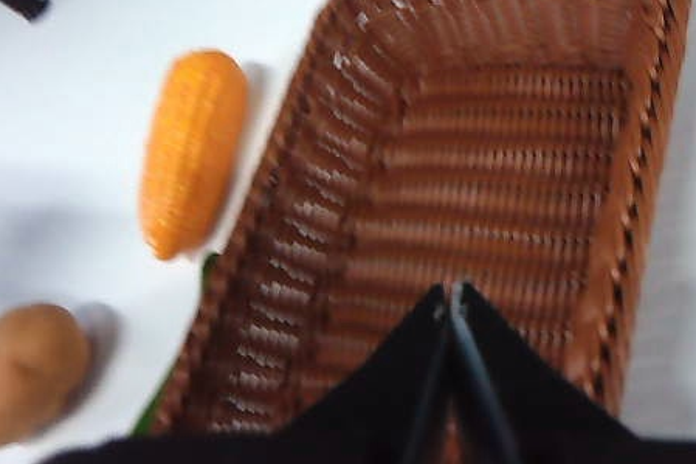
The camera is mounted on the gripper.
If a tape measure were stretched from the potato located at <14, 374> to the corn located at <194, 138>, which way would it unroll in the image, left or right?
Right
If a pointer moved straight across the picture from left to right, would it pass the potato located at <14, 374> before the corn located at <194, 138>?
Yes
